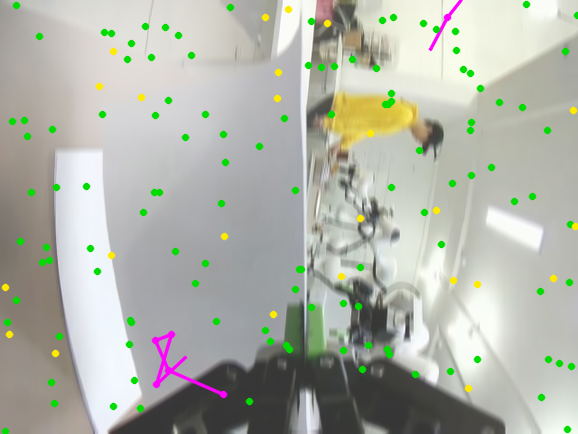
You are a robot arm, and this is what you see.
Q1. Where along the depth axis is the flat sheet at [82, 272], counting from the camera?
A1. roughly 0.24 m

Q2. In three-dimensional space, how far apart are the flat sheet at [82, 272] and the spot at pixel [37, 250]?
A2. roughly 0.06 m

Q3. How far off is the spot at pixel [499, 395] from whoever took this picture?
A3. roughly 1.80 m

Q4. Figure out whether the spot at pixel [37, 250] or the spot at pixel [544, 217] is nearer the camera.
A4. the spot at pixel [37, 250]

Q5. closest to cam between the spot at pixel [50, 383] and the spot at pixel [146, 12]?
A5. the spot at pixel [50, 383]

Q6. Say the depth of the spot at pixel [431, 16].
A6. roughly 3.49 m

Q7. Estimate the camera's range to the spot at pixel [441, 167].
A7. roughly 4.19 m

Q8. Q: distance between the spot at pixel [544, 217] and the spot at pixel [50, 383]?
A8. roughly 2.31 m

